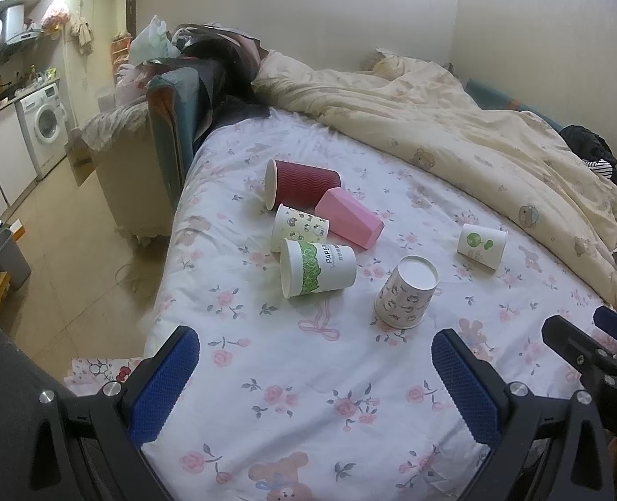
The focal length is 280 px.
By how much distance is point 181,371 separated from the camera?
9.2 centimetres

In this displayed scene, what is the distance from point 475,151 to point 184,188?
0.693 metres

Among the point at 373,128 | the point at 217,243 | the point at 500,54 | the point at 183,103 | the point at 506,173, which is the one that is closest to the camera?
the point at 217,243

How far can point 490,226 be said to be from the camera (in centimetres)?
46.0

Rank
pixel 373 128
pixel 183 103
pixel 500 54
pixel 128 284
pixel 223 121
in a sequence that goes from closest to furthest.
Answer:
pixel 183 103 → pixel 373 128 → pixel 223 121 → pixel 128 284 → pixel 500 54

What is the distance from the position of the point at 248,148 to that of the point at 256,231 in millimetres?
286

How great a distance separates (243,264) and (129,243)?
0.958m

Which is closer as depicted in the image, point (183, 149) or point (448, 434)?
point (448, 434)

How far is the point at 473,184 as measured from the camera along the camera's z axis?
521 mm

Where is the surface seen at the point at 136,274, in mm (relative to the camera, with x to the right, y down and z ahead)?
(-664, 92, 913)

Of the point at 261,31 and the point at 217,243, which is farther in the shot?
the point at 261,31

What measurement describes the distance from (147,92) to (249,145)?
0.911ft

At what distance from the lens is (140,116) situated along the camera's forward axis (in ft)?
1.987

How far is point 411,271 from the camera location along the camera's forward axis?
294 millimetres

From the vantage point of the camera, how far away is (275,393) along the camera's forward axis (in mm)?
234

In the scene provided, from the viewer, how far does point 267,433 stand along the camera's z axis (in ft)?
0.661

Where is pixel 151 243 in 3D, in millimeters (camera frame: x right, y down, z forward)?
(-659, -28, 1026)

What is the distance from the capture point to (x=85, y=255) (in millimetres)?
959

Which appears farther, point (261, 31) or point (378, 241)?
point (261, 31)

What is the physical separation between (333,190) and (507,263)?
0.336 metres

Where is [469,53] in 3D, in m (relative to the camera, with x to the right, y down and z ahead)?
(1.016, -1.263, 1.191)

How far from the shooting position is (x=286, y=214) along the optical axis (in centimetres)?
35.5

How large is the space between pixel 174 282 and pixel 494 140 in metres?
0.905
